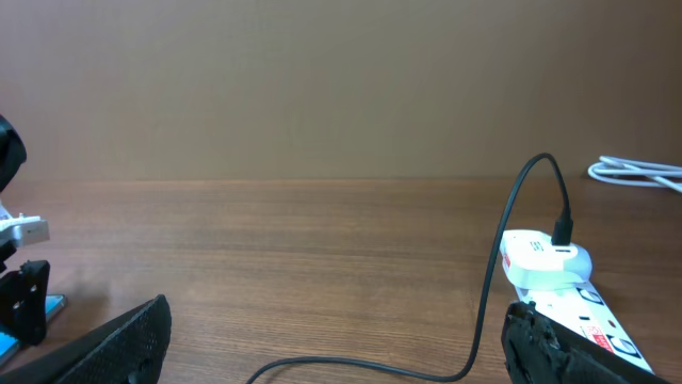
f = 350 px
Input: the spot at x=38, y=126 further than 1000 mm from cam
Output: No.
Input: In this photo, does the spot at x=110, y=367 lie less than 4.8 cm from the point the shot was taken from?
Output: No.
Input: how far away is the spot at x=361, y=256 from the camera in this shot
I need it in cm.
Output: Approx. 42.4 cm.
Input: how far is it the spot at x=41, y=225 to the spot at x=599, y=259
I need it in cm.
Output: Approx. 61.9 cm.
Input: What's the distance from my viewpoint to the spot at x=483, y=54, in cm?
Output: Approx. 51.7 cm.
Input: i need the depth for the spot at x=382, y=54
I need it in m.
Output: Approx. 0.538 m.
